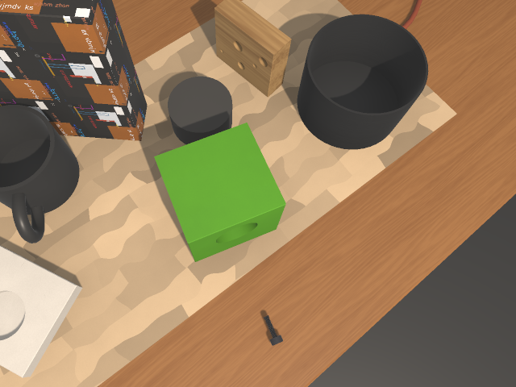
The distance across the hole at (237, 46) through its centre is 1.1 cm.
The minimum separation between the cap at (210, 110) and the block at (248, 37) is 3.3 cm.
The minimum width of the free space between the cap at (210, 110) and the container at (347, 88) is 6.2 cm.
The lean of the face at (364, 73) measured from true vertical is 90 deg.
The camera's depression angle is 70 deg.
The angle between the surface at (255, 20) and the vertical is 90 deg.
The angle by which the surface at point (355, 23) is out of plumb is 0 deg.
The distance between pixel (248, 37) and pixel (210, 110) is 6.8 cm.
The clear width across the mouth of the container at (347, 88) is 9.4 cm.
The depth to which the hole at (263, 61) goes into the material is 0.3 cm.
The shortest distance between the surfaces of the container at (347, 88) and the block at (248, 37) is 1.6 cm.
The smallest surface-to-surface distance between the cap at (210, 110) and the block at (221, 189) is 2.3 cm.
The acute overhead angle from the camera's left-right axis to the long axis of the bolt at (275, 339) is 66 deg.
